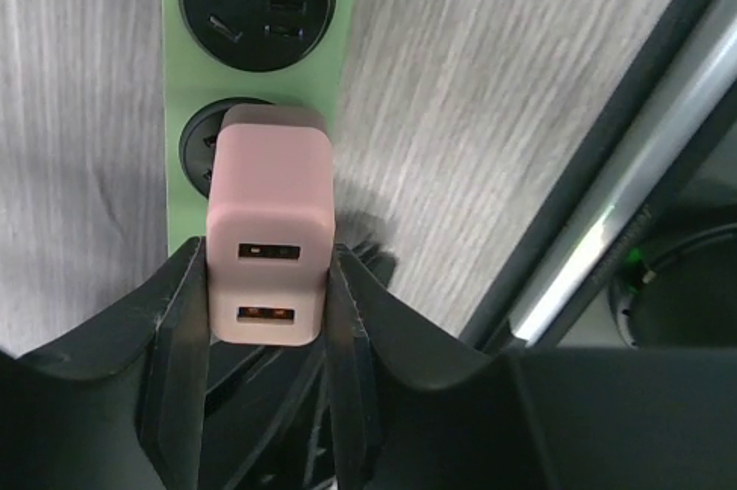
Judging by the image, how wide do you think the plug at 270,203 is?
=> 1.0 inches.
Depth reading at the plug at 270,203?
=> 4.8 inches.
